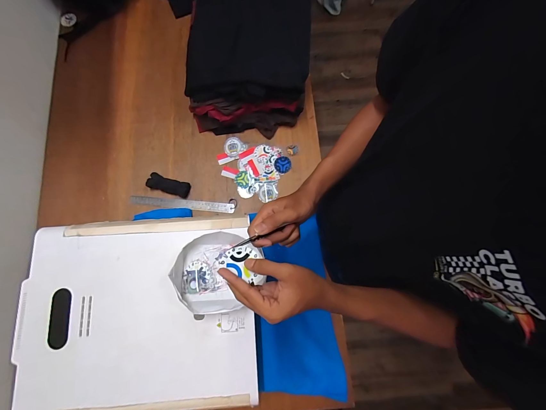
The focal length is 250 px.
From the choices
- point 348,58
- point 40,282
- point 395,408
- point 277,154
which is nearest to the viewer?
point 40,282

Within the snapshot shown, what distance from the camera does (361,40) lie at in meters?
1.848

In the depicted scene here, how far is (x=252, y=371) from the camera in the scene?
52.7 cm

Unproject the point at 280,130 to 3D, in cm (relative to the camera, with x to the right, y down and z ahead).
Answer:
(2.4, -24.4, 81.3)

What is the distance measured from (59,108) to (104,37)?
29.5 centimetres

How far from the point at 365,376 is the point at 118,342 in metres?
1.288

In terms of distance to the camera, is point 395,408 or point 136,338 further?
point 395,408

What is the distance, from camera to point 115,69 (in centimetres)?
84.7

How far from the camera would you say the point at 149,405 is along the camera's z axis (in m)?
0.510

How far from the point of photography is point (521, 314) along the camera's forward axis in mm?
224

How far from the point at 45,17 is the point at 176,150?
69.5cm

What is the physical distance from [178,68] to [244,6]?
0.343 meters

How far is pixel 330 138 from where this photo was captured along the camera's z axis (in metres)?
1.646

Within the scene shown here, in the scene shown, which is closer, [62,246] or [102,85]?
[62,246]

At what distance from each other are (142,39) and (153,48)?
4.6cm

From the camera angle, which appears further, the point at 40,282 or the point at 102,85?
the point at 102,85

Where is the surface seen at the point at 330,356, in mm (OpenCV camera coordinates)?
(146, 388, 633)

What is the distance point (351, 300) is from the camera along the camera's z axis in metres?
0.349

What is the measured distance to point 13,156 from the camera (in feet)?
2.498

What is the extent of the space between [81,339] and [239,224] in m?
0.416

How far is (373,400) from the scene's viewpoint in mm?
1327

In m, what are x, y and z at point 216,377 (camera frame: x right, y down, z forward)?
(-0.120, 0.365, 0.524)

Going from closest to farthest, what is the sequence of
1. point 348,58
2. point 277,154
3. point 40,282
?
point 40,282, point 277,154, point 348,58
